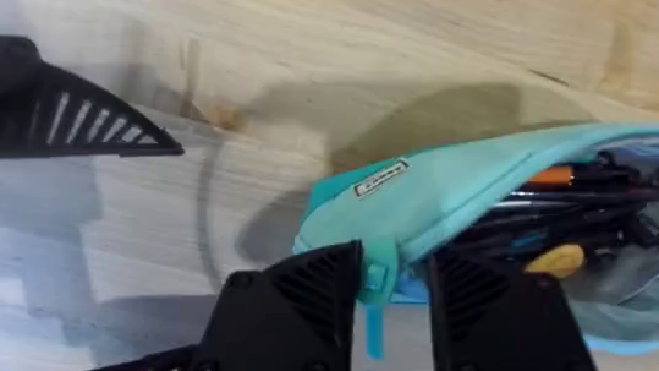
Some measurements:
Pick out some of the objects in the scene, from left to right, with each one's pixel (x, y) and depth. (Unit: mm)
black pen: [519, 203], 257 mm
orange marker: [556, 174], 253 mm
yellow eraser: [561, 261], 275 mm

